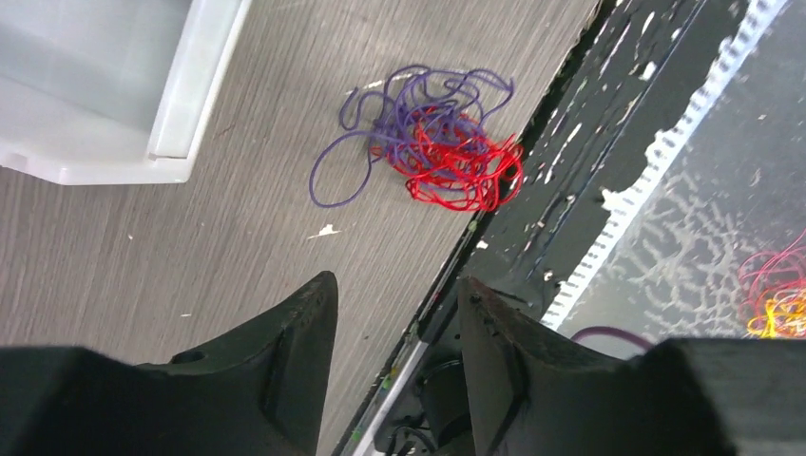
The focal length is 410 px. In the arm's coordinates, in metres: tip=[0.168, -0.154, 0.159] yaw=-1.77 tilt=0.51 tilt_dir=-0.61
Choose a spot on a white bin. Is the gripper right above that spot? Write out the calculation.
White bin: at (113, 64)
Going straight down, the gripper lands at: (351, 171)
Gap right in the picture ≈ -0.129 m
Gap up in the picture ≈ 0.071 m
Picture right, in the arm's axes = (cos(yaw), sin(yaw)) = (cos(-1.77), sin(-1.77)) = (-0.198, -0.980)
Picture up, in the arm's axes = (-sin(yaw), cos(yaw)) = (0.980, -0.198)
Move = gap right · picture right + gap up · picture up = -0.129 · (-0.198, -0.980) + 0.071 · (0.980, -0.198) = (0.095, 0.112) m
Target = tip + move = (0.168, -0.154) + (0.095, 0.112) = (0.263, -0.042) m
Length of the move = √(0.095² + 0.112²) = 0.147 m
Lined up (within 0.02 m)? 0.147 ≥ 0.02, so no
